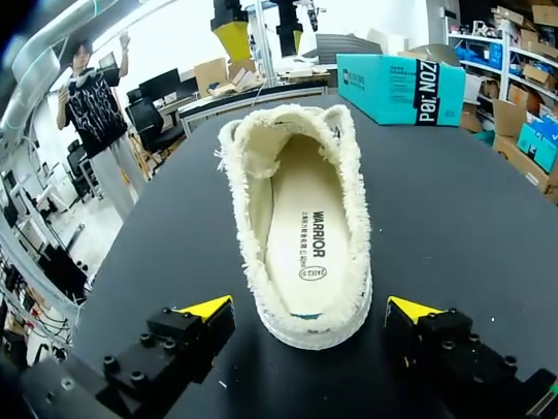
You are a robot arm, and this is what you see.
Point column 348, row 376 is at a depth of 9.7 cm.
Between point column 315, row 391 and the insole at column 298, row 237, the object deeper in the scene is the insole at column 298, row 237.
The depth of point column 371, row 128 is 37.4 cm.
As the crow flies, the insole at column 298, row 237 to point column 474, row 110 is 222.6 cm.
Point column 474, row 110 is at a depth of 120.4 cm.
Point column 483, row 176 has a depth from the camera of 20.9 cm.
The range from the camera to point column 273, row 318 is 10.2 cm.
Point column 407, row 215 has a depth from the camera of 18.7 cm.
